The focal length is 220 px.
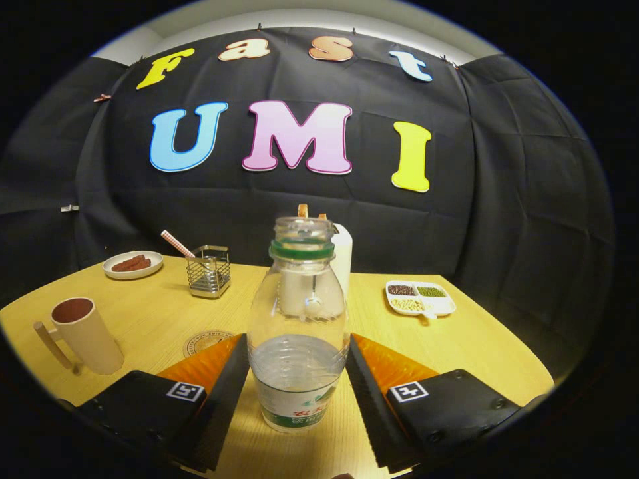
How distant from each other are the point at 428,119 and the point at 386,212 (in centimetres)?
48.4

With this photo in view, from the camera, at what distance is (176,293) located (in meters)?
0.38

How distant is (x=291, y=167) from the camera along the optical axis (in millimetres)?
634

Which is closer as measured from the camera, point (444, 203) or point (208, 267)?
point (208, 267)

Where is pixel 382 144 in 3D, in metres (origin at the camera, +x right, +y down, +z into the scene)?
(0.215, -0.365, 0.643)

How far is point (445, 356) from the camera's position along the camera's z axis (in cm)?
23.7

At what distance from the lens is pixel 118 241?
0.68 m

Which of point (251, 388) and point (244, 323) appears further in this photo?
point (244, 323)

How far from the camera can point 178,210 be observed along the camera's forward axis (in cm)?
64.7

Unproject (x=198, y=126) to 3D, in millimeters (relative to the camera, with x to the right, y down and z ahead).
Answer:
(-417, -472, 590)

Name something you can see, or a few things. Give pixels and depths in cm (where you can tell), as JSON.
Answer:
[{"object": "wire holder", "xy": [209, 271]}, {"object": "clear plastic bottle", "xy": [299, 332]}, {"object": "beige cup", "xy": [86, 336]}, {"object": "white roll", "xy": [343, 256], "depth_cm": 33.1}, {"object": "round coaster", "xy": [208, 341]}, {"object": "wooden table", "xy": [482, 346]}]

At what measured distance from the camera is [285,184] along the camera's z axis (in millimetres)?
644

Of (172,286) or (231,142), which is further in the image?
(231,142)

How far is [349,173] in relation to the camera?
651mm

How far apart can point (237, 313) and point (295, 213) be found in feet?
1.35

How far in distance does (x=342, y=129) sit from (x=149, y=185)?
73.8cm

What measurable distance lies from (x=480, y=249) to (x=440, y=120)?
601mm

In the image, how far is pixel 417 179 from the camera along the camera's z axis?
2.208ft
